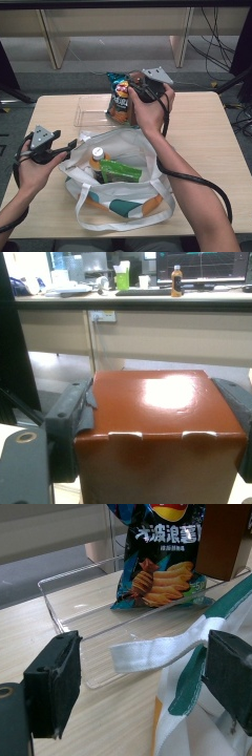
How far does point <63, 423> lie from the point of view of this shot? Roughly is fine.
Around 0.07 meters
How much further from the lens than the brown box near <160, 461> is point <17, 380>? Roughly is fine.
Around 1.29 meters
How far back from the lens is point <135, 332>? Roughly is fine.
Around 1.47 meters
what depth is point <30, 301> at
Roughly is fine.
Around 1.05 meters
